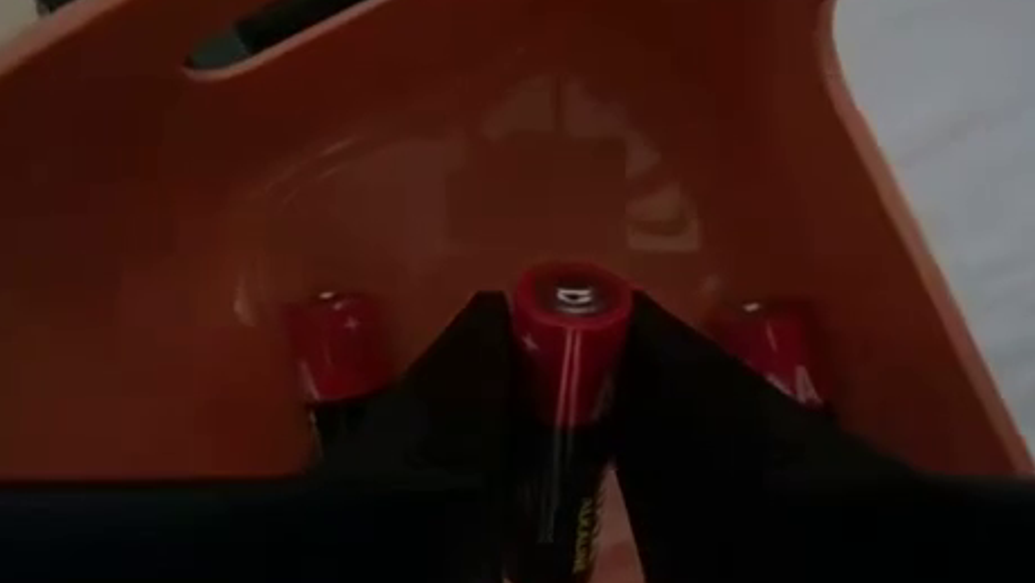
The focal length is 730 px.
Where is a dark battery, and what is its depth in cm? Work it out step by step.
Location: (334, 323)
Edge pixels: (301, 377), (386, 356)
Apparent span = √((386 − 301)² + (377 − 356)²) = 88 px
Physical span ≈ 1.3 cm
Distance = focal length × physical span / apparent span = 730 × 1.3 / 88 = 10.8 cm
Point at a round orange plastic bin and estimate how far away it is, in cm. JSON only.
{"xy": [574, 100], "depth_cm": 11.7}
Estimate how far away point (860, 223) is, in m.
0.088
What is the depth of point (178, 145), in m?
0.093
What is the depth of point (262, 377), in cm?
11.0
